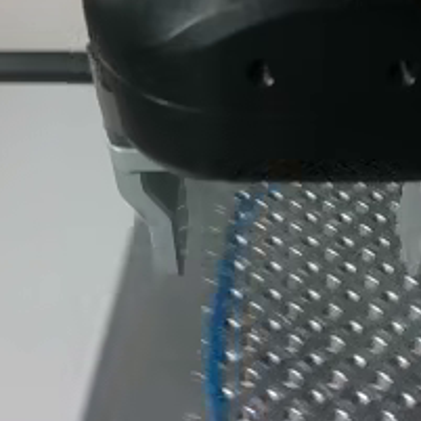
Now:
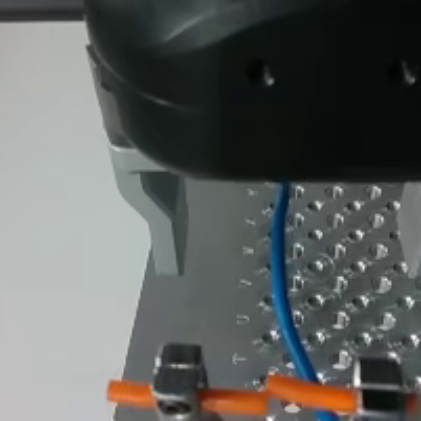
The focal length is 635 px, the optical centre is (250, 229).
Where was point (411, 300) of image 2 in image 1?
[399, 326]
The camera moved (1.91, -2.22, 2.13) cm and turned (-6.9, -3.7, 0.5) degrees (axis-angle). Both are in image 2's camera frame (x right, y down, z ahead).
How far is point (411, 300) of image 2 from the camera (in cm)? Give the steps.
In image 1: (399, 326)
Lens distortion: small
With the camera's turn undone = (399, 326) rotated by (6.9, 3.7, -0.5) degrees = (442, 248)
Disparity in y = 248 - 300 = -52 px
Pixels from centre = 248 - 229 = 19 px
Depth = (focal length · move down - pixels from centre · move ahead) / disparity = (635 · (-2.22) - 19 · 2.13) / (-52) = (-1409.7 - 40.47) / (-52) = -1450.17 / (-52) = 27.9 cm
